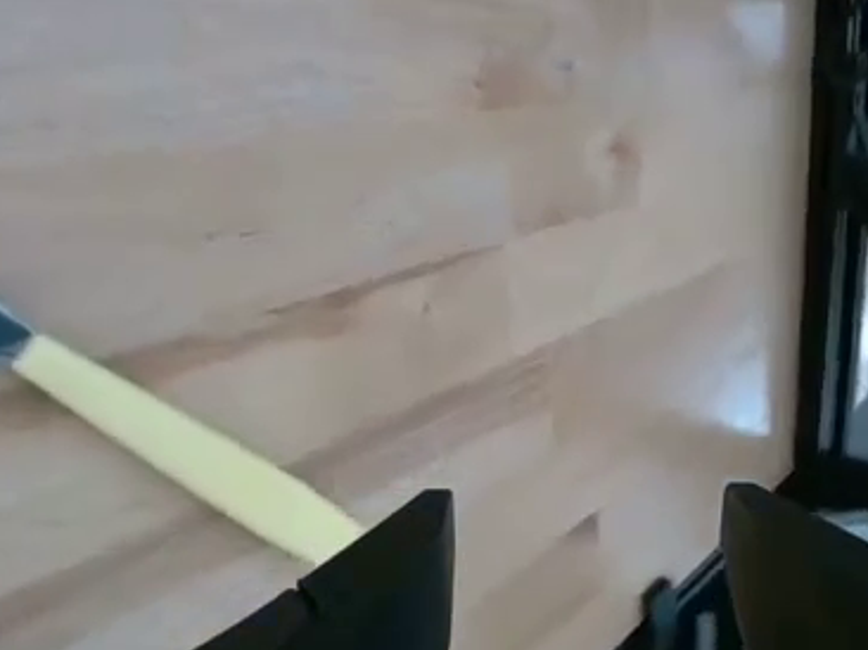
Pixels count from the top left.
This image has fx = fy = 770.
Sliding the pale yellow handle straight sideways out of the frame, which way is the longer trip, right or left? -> right
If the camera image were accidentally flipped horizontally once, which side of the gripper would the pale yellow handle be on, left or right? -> right
